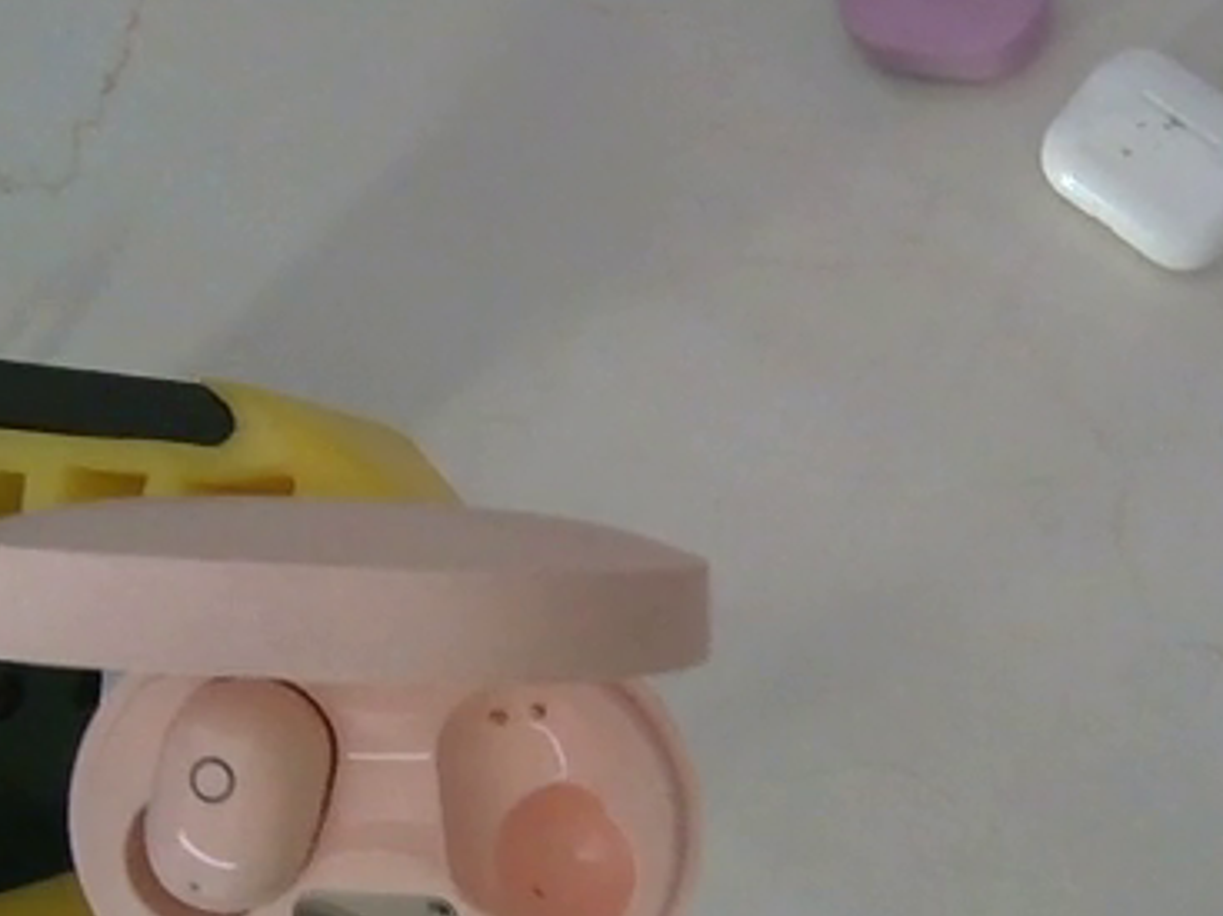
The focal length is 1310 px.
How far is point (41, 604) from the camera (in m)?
0.09
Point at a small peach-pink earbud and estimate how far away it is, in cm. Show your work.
Pixel: (234, 817)
Endpoints: (157, 776), (322, 818)
Size in pixels = sqrt((322 - 157)**2 + (818 - 776)**2) = 170 px
Physical size ~ 1.5 cm
Distance from the camera = focal length * physical size / size in pixels = 1310 * 1.5 / 170 = 11.6 cm
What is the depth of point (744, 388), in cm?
39.3
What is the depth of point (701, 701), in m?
0.39
